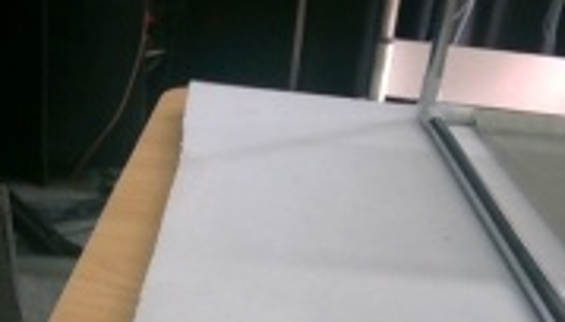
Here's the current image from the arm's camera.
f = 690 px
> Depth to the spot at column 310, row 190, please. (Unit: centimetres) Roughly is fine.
32 cm
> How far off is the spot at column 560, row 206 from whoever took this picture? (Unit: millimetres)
331 mm
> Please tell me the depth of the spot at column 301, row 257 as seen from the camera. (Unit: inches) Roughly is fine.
11 in
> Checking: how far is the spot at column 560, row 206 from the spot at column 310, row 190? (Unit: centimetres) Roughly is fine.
12 cm
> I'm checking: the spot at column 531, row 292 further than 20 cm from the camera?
Yes
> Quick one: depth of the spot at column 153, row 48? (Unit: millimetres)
1688 mm
